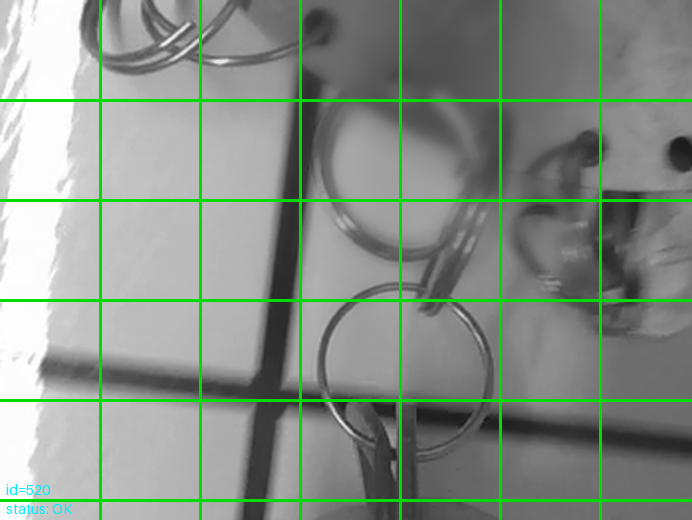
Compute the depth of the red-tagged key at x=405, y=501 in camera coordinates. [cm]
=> 8.2
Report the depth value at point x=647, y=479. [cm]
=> 10.5
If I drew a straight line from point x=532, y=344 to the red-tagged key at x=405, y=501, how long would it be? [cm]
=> 3.2
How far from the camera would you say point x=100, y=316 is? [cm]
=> 10.2
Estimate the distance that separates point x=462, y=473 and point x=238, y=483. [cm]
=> 3.0
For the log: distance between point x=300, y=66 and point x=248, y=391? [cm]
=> 4.2
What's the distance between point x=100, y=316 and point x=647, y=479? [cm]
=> 7.7
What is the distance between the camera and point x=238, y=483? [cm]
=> 10.5
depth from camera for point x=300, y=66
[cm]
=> 9.8
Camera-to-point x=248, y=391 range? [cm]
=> 10.3
